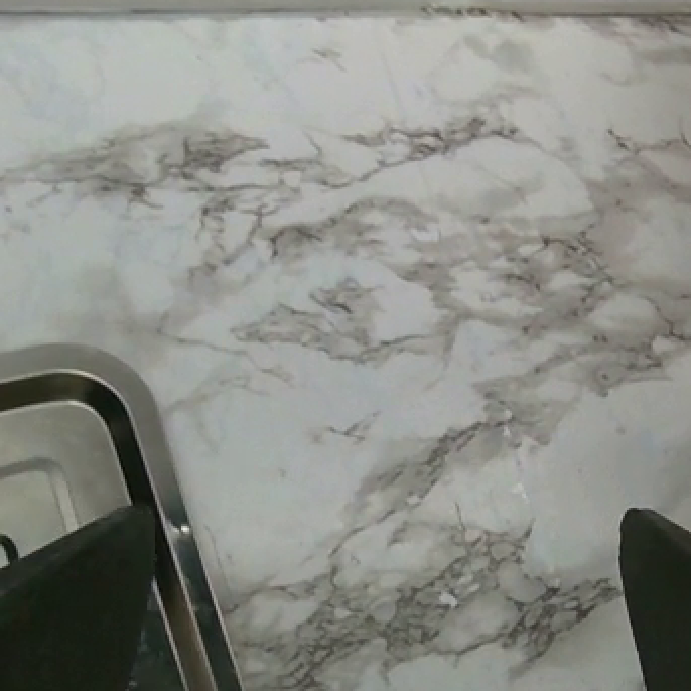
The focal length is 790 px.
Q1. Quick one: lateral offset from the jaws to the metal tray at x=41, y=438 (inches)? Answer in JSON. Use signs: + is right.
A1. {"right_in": -5.7}

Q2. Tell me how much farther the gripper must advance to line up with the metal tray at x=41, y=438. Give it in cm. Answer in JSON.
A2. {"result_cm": 11.6}

